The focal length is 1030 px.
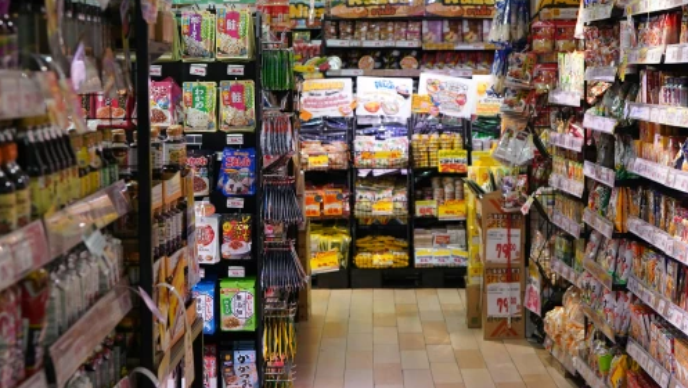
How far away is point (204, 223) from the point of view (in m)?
5.12

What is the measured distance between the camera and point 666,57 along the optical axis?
4.67m

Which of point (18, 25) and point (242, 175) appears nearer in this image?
point (18, 25)

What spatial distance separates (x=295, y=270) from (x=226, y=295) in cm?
61

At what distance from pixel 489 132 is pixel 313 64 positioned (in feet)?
6.45

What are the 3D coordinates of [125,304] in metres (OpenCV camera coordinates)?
(-0.58, 0.29, 2.80)

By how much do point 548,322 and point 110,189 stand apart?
5.02 m

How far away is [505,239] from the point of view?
7.78 m

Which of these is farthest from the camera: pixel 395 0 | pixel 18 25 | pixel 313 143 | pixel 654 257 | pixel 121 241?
pixel 395 0

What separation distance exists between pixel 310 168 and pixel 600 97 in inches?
165

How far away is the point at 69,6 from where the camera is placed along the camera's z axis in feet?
8.12

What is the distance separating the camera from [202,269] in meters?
5.25

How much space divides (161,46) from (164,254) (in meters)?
0.67

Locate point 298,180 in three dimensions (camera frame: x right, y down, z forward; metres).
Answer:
(-0.35, -0.10, 7.97)

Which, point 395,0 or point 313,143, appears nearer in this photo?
point 313,143

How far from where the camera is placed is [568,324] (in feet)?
21.9

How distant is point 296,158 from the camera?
7.73 meters

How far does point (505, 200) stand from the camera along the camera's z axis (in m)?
7.72

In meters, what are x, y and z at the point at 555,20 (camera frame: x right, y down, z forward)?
(1.55, -1.27, 7.46)

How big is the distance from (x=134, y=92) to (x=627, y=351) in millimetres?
3269

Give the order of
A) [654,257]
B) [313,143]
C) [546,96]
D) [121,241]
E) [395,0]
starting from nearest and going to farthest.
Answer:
[121,241]
[654,257]
[546,96]
[313,143]
[395,0]

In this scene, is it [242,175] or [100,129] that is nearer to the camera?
[100,129]

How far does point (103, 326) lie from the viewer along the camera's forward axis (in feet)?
8.19
